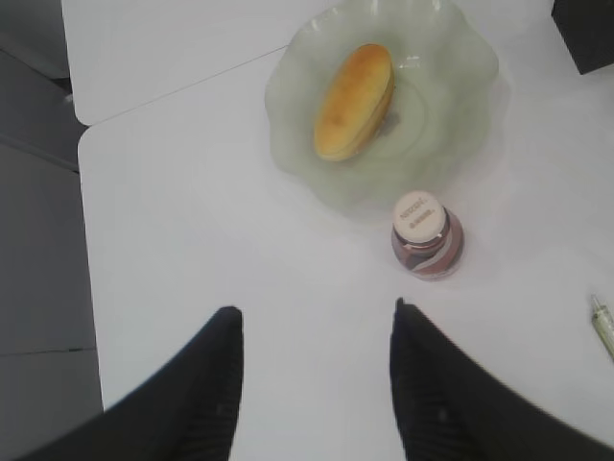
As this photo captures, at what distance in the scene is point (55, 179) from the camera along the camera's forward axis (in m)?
1.098

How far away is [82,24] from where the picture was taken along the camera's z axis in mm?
654

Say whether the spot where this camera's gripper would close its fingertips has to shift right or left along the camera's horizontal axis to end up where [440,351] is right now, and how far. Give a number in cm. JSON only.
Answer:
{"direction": "right", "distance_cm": 2.4}

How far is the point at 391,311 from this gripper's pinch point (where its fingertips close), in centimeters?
34.3

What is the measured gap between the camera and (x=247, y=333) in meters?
0.488

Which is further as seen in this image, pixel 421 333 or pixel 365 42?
pixel 365 42

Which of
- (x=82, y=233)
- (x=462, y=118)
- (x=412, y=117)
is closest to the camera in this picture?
(x=462, y=118)

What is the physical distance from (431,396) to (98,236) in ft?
1.829

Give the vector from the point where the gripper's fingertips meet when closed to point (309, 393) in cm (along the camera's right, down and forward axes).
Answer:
(-0.1, 14.0, 33.6)

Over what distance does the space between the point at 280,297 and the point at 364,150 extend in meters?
0.174

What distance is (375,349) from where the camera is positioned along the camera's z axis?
0.446m

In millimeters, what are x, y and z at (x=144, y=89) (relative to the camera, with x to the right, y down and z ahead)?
(-206, -157, 598)

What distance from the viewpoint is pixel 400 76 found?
49.3 centimetres

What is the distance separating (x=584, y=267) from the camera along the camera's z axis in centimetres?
40.8

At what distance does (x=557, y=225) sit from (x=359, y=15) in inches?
10.75

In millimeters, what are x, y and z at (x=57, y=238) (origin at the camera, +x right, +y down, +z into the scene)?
(-564, 54, 1072)

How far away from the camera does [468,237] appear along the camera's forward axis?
44.2cm

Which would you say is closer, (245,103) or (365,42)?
(365,42)

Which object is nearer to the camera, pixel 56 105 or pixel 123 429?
pixel 123 429

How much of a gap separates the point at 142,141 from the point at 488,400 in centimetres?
56.8

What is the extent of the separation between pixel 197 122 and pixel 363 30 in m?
0.219

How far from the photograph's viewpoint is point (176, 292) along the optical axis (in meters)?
0.524

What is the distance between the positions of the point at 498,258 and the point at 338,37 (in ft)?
0.875

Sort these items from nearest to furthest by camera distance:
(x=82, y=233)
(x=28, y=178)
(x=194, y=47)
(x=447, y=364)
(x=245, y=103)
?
(x=447, y=364)
(x=245, y=103)
(x=194, y=47)
(x=28, y=178)
(x=82, y=233)

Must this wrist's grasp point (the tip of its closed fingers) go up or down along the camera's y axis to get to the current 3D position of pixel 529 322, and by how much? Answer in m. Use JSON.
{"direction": "down", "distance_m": 0.061}

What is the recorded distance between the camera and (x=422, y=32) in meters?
0.465

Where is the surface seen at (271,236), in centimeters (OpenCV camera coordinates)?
(-3.8, 2.3, 50.3)
